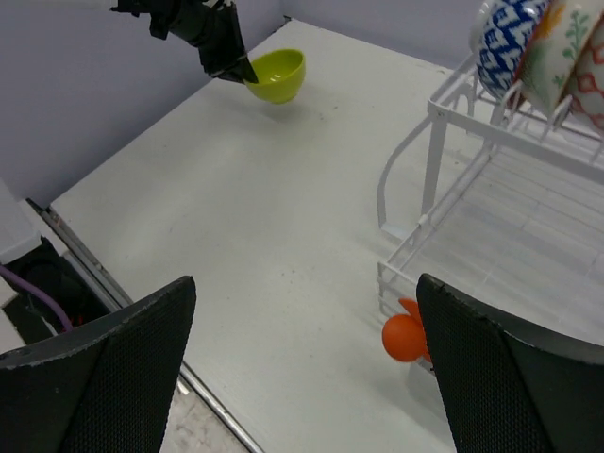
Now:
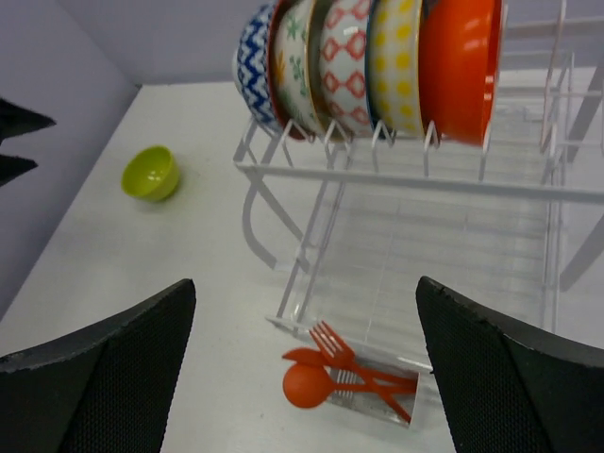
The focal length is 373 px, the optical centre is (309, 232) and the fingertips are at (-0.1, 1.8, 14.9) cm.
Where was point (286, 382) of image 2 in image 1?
[387, 328]
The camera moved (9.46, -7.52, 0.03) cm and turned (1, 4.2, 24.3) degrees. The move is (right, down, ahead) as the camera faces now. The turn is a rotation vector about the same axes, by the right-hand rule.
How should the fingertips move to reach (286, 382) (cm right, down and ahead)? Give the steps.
Match in image 1: (387, 328)
Lens distortion: small
Corrected for the turn = (387, 328) rotated by (-1, -4.2, -24.3) degrees = (393, 299)
Parallax in x = 393 - 286 = 107 px
Pixels from centre = 393 - 309 = 84 px
Depth = (focal length * move right - pixels from centre * move ahead) / parallax = (373 * 9.46 - 84 * 0.03) / 107 = (3528.58 - 2.52) / 107 = 3526.06 / 107 = 33.0 cm
Right of the camera = (x - centre x) * depth / focal length = (286 - 309) * 33.0 / 373 = -2.0 cm
Down from the camera = (y - centre y) * depth / focal length = (382 - 232) * 33.0 / 373 = 13.3 cm
Offset = (right, down, depth) - fingertips = (-2.0, 13.3, 33.0) - (-0.1, 1.8, 14.9) = (-1.9, 11.5, 18.1) cm
If I closed now, would that point be between the fingertips? no
